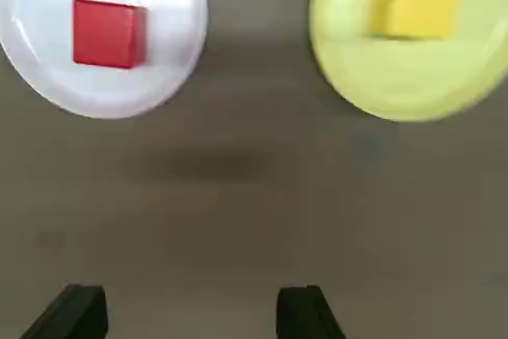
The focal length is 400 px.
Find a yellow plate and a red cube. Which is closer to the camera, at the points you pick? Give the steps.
Yellow plate: at (401, 81), depth ~ 35.9 cm
Red cube: at (109, 30), depth ~ 30.6 cm
Depths: 30.6 < 35.9
Closer: red cube
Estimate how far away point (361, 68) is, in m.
0.357
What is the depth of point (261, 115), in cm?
38.0
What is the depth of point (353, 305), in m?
0.453
